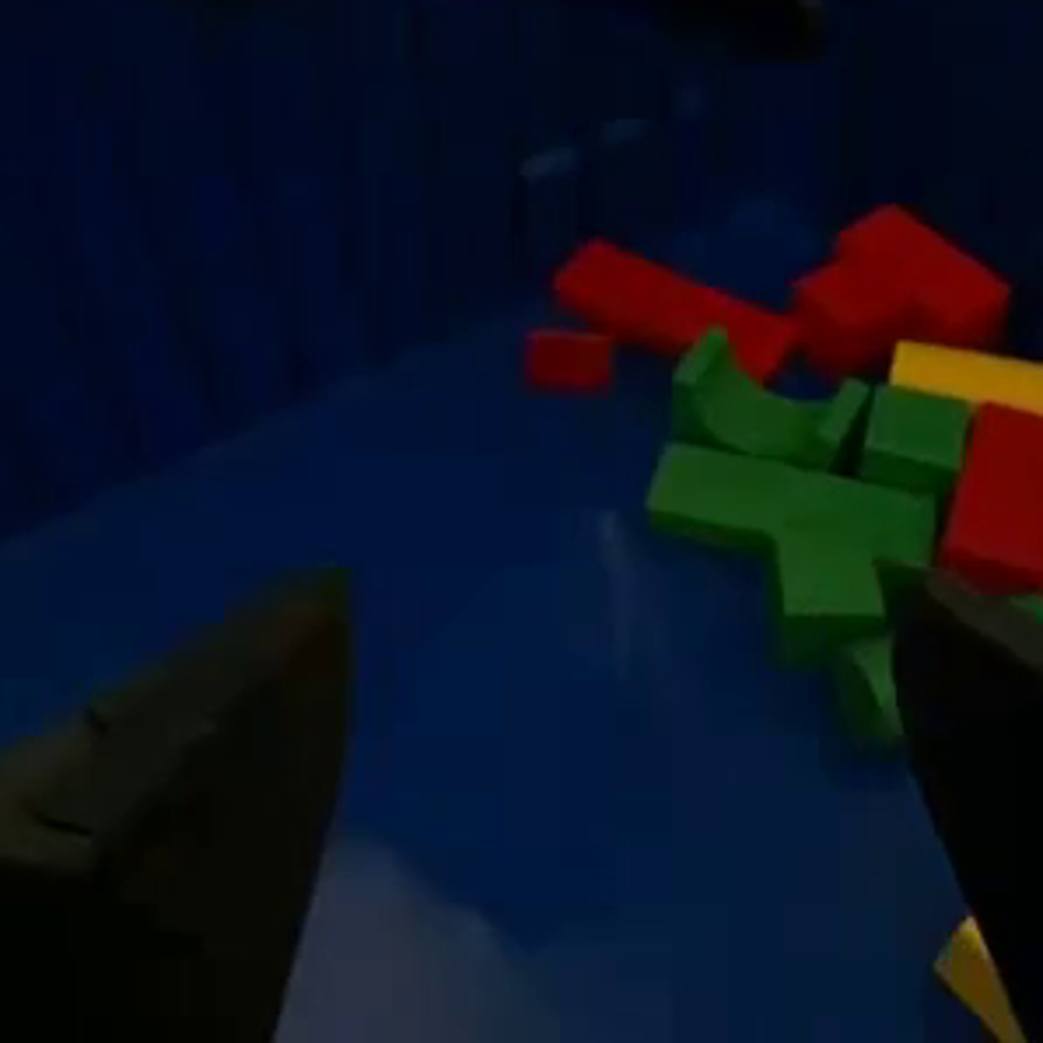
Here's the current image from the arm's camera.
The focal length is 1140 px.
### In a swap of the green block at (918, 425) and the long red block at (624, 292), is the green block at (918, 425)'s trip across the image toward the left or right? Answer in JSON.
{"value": "left"}

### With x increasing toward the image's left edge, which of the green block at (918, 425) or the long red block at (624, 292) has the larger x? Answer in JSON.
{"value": "the long red block"}

